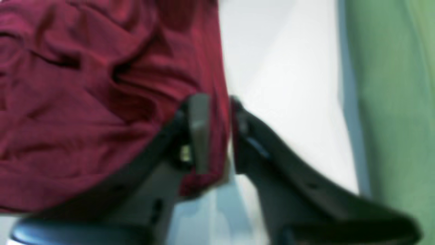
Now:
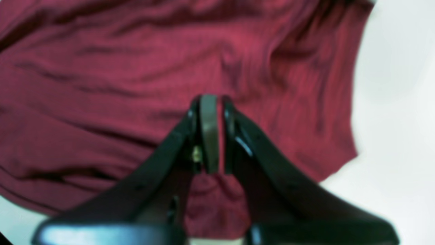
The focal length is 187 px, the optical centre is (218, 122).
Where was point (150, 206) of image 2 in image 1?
on the gripper
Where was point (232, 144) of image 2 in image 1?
on the gripper
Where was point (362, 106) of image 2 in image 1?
hidden
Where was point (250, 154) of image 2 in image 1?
on the gripper
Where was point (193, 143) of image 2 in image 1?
on the gripper
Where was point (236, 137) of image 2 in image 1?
on the gripper
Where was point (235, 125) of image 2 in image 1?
on the gripper
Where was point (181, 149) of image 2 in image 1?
on the gripper
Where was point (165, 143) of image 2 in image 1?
on the gripper
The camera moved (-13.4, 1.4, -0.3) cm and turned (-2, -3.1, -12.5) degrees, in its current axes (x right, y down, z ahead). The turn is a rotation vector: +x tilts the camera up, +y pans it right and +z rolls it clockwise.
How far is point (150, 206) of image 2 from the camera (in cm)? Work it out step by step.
In image 1: it moves with the camera, so can't triangulate
Depth by eye ≈ 5.3 cm
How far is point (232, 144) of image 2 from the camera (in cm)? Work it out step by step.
In image 1: it moves with the camera, so can't triangulate
Depth by eye ≈ 9.0 cm
